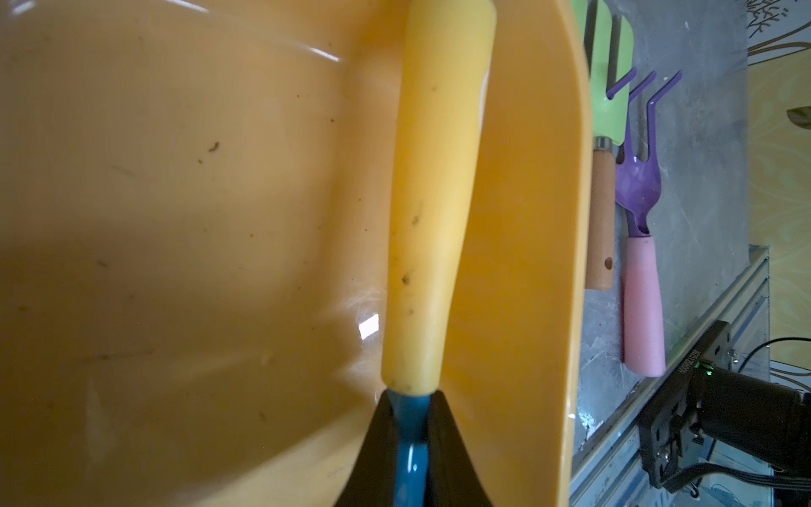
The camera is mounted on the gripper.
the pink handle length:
4 inches.
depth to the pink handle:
9 inches.
